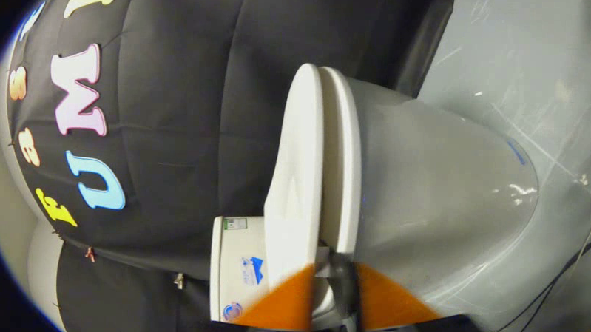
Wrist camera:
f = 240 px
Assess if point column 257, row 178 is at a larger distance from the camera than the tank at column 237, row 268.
yes
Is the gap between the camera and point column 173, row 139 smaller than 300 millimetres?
no
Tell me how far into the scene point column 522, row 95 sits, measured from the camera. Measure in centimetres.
28.5 centimetres
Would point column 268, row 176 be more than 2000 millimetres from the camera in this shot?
no
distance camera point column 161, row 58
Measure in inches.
21.7 inches
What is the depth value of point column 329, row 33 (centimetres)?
56.8 centimetres
